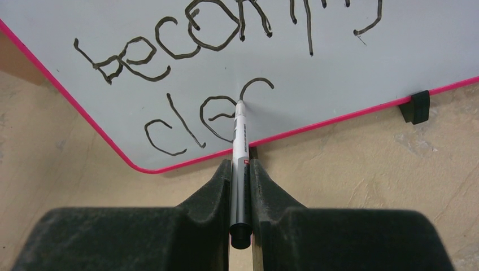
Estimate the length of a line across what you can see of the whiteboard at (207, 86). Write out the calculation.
Actual span: about 31.1 cm
Edge pixels: (56, 86), (442, 86)
Apparent span = 442 - 56 = 386 px
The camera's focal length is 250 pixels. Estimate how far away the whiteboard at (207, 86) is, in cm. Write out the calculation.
Depth = focal length * actual span / apparent span = 250 * 31.1 / 386 = 20.1 cm
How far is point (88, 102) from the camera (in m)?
0.199
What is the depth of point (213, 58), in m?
0.179
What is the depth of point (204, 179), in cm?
26.8
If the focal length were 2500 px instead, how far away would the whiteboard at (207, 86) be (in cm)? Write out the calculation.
Depth = focal length * actual span / apparent span = 2500 * 31.1 / 386 = 201.4 cm
